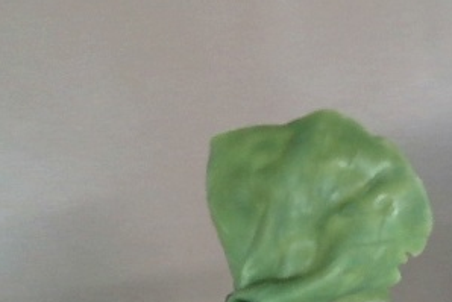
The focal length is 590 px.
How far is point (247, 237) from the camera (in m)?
0.143
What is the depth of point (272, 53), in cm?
33.6
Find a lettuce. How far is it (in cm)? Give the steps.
Pixel: (317, 205)
Edges: (225, 253), (430, 218)
Apparent size = √((430 − 225)² + (253 − 218)²) = 208 px
Real size ≈ 5.0 cm
Depth = focal length × real size ÷ apparent size = 590 × 5.0 ÷ 208 = 14.2 cm
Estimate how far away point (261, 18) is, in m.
0.336
